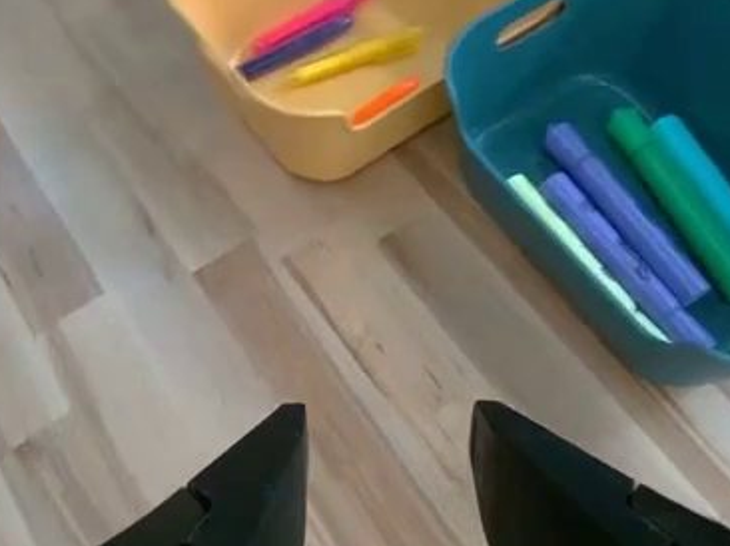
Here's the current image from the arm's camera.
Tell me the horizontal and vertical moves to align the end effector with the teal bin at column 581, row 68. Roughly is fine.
Right by 5 inches / up by 2 inches
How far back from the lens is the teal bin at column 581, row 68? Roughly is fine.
15 inches
